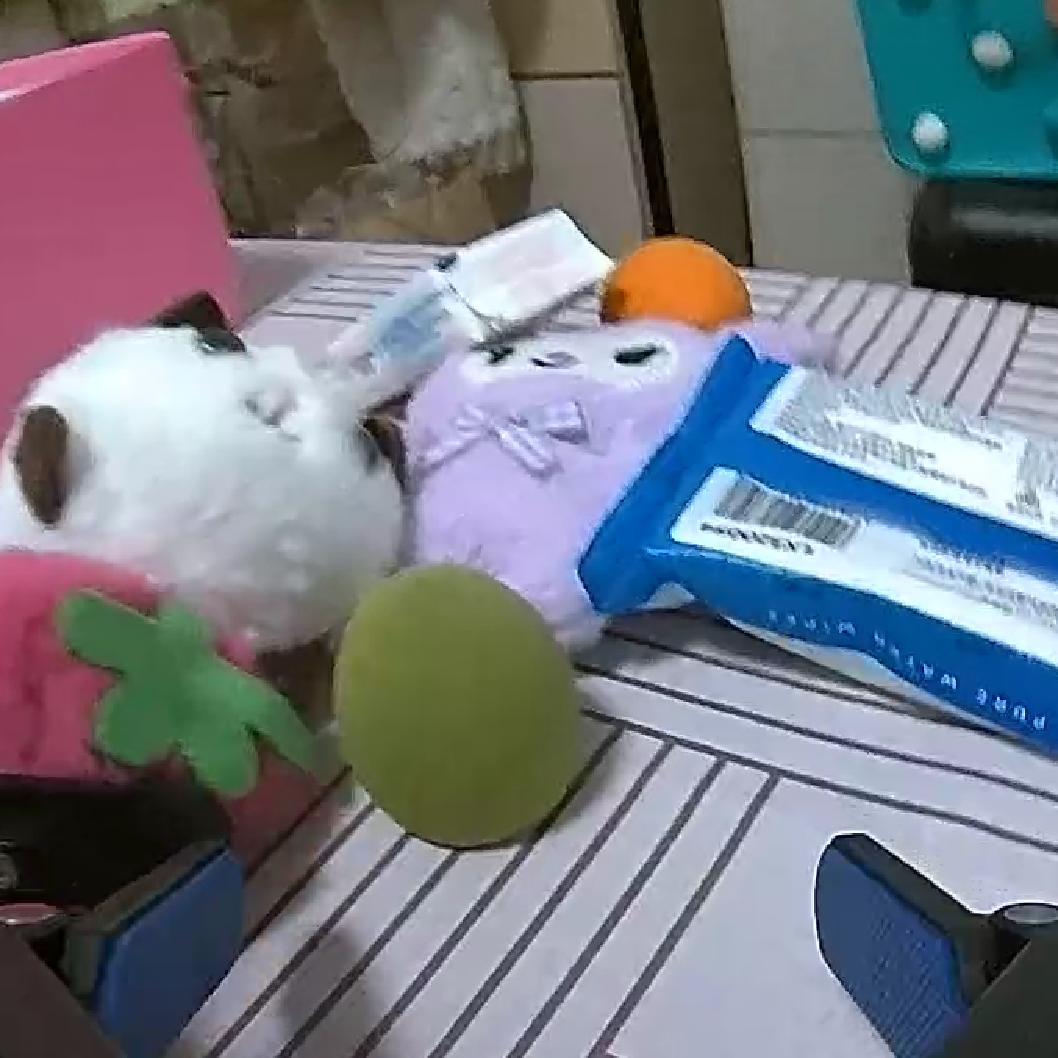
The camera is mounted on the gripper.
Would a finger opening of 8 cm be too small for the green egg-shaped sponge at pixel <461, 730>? no
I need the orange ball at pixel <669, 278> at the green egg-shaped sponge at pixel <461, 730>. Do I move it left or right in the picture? left
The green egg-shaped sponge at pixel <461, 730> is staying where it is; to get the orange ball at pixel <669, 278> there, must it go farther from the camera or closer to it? closer
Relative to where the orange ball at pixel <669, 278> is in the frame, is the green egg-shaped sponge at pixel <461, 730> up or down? down
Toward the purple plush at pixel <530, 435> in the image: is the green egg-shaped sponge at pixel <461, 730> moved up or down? up
